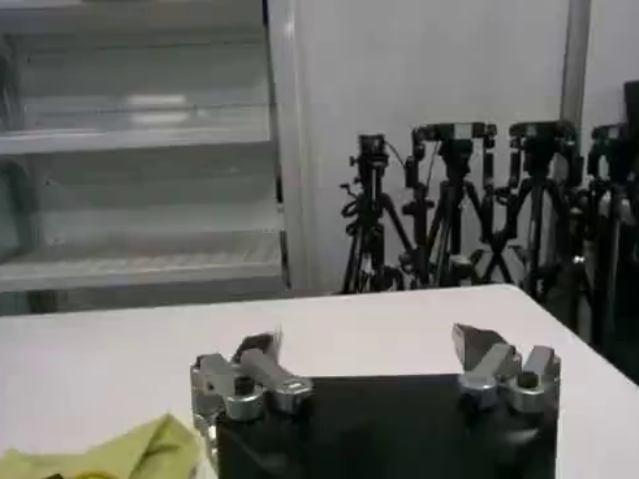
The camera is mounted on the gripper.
In terms of distance to the camera, which is greater: point [613, 60] or point [83, 361]?
=> point [613, 60]
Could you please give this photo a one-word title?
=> Workspace
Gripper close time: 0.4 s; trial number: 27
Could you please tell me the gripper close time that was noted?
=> The noted gripper close time is 0.4 s.
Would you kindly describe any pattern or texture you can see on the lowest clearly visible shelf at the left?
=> The shelf's surface has a ribbed look, with lines running across it.
Give me the depth of point [30, 93].
=> approx. 1.54m
Compare the depth of point [603, 266] and the point seen at [111, 457]. Which is farther?
=> point [603, 266]
Along the viewing direction, how far away is point [103, 26]?
=> approx. 1.35m
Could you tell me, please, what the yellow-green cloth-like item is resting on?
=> The yellow-green cloth-like item is resting on the white table.
